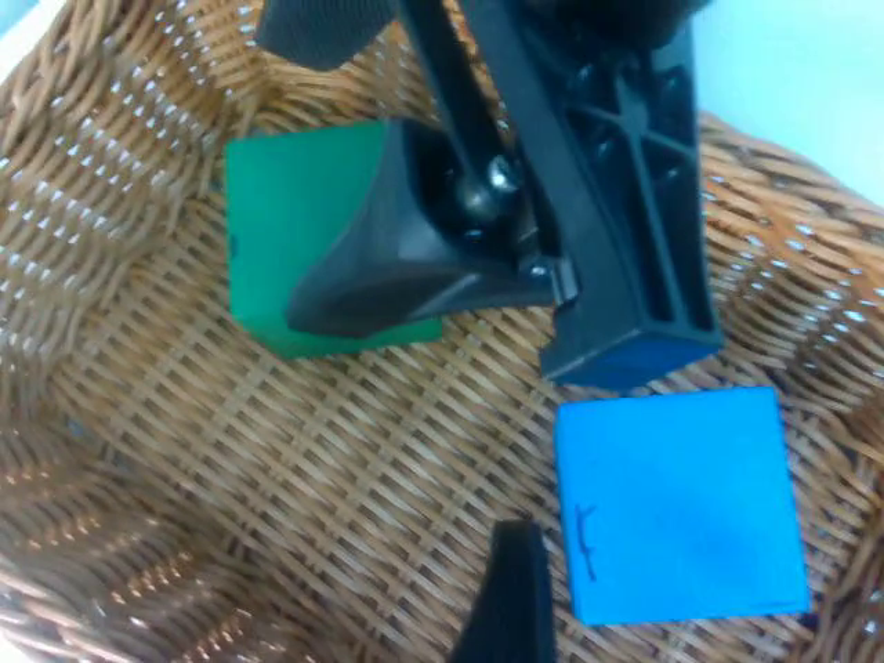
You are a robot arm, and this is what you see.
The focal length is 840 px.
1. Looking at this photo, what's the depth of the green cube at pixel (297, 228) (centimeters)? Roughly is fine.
22 cm
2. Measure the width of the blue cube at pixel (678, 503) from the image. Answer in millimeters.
51 mm
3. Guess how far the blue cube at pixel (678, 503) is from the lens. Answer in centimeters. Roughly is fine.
19 cm
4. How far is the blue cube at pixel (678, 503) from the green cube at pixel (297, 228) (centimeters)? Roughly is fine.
11 cm
